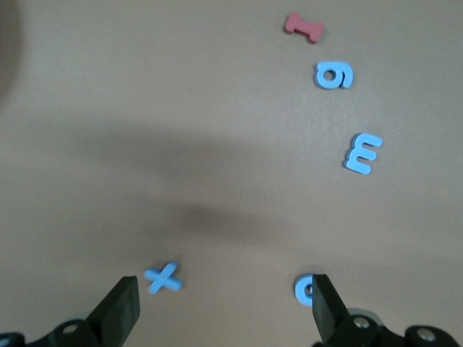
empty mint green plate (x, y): Empty mint green plate not found
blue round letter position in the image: (304, 289)
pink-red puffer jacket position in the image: Not in view
